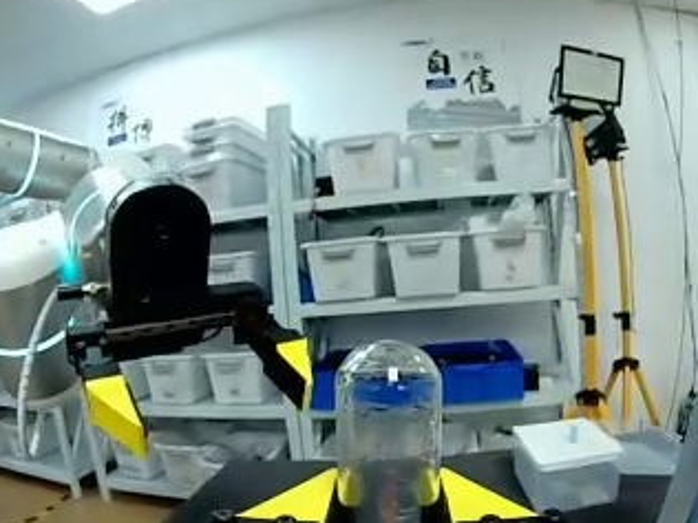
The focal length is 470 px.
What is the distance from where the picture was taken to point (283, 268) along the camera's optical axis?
6.139 feet

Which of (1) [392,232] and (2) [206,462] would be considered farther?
(1) [392,232]

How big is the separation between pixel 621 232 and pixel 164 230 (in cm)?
194.4

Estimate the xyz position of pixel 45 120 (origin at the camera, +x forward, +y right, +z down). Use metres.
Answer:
(2.845, -2.284, -1.101)

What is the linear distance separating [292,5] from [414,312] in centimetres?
187.1

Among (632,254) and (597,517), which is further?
(632,254)

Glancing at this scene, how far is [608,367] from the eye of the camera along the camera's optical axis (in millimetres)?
2048

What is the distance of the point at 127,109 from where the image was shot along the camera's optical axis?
2682mm

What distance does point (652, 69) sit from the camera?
6.968ft

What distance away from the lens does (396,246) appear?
1.707m

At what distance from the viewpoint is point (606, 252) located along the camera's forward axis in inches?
82.26

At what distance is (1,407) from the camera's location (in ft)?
8.367

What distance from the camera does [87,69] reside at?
269.0 cm

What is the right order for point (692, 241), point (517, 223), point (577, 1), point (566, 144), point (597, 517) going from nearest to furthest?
point (597, 517)
point (517, 223)
point (566, 144)
point (692, 241)
point (577, 1)

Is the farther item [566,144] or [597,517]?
[566,144]

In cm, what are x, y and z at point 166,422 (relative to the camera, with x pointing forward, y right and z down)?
(224.7, -98.8, 83.1)

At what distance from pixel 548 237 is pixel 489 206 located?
12.55 inches

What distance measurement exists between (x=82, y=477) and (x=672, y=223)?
371.0 centimetres

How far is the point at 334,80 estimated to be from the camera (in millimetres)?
2437

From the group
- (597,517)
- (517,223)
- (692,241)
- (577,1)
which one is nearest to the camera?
(597,517)

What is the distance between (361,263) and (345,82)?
1.187 meters

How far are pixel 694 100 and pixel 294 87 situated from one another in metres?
2.334

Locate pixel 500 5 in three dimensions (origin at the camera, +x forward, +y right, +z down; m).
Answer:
(2.298, 0.825, -1.499)
